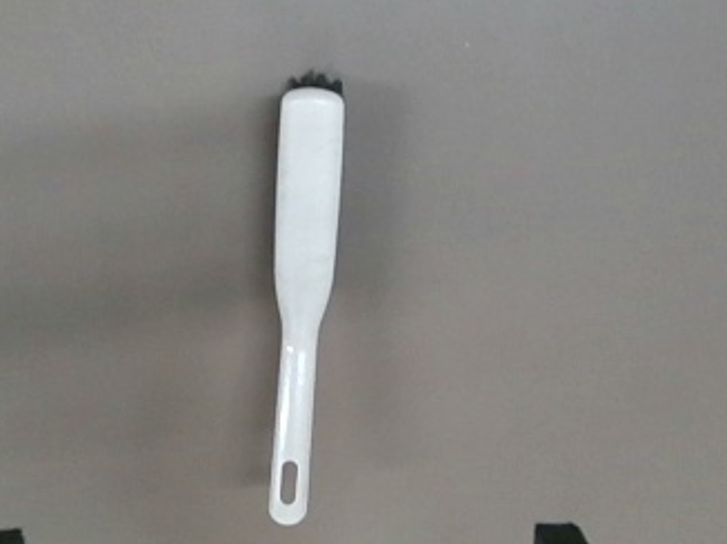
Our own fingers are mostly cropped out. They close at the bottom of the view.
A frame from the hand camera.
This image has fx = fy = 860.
1. Give the straight-line distance between the brush near column 307, row 203 and the tool tip.
around 37.0 centimeters
